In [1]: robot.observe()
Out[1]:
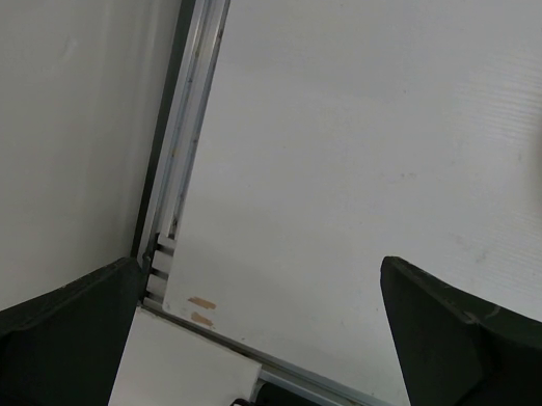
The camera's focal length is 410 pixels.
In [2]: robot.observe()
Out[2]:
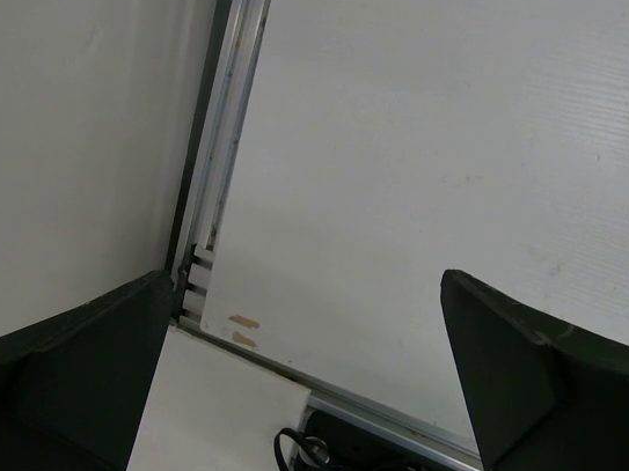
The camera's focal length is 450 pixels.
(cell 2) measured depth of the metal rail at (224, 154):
433 millimetres.
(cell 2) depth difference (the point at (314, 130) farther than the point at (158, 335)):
245 millimetres.
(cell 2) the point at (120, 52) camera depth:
353 millimetres.
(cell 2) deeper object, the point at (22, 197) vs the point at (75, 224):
The point at (75, 224).
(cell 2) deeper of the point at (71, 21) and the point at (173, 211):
The point at (173, 211).
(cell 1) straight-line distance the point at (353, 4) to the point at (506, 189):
203 millimetres.
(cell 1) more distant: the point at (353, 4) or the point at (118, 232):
The point at (118, 232).
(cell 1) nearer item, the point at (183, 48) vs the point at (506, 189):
The point at (506, 189).
